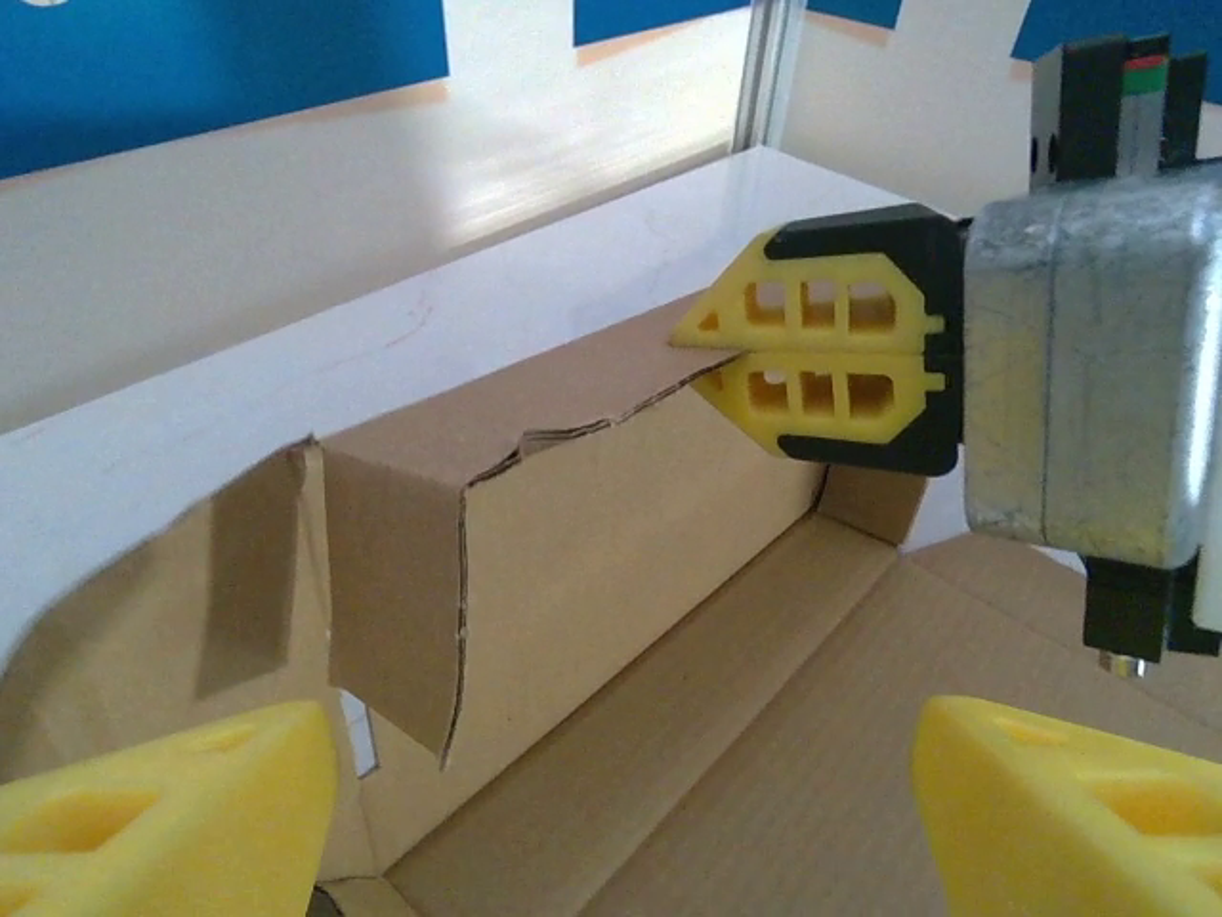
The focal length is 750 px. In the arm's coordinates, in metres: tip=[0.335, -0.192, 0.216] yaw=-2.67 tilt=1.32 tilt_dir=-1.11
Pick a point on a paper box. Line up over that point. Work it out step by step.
Paper box: pixel (631, 537)
Going straight down, the gripper lands: below the image
Gap right in the image ≈ 0.007 m
Gap up in the image ≈ 0.144 m
Image right, in the arm's axes = (cos(yaw), sin(yaw)) = (cos(-2.67), sin(-2.67)) = (-0.891, -0.454)
Image up, in the arm's axes = (-sin(yaw), cos(yaw)) = (0.454, -0.891)
Move = gap right · image right + gap up · image up = 0.007 · (-0.891, -0.454) + 0.144 · (0.454, -0.891) = (0.059, -0.131) m
New position = tip + move = (0.335, -0.192) + (0.059, -0.131) = (0.394, -0.323) m
Length of the move = √(0.059² + (-0.131)²) = 0.144 m
Already lined up (within 0.02 m)? 0.144 ≥ 0.02, so no
